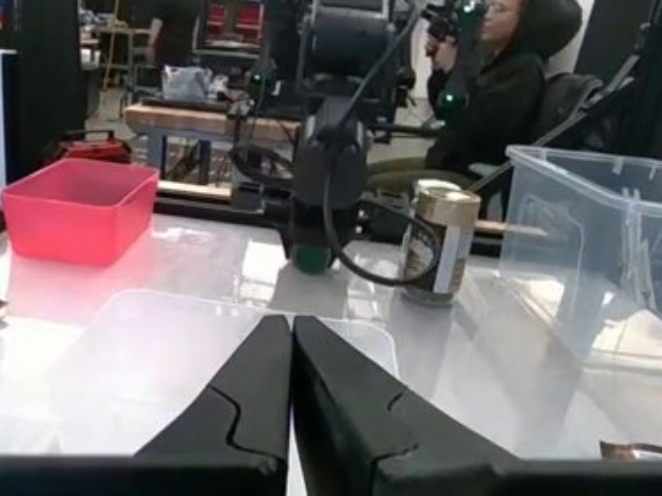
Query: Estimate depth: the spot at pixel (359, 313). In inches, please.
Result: 22.1 inches
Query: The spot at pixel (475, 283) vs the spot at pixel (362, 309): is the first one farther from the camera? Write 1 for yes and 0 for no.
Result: 1
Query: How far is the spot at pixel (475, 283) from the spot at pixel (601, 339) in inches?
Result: 6.7 inches
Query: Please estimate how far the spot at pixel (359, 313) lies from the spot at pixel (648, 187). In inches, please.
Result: 14.9 inches
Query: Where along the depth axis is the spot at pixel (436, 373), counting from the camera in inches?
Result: 18.9 inches
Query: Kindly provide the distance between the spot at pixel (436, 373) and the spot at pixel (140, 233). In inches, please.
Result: 15.0 inches
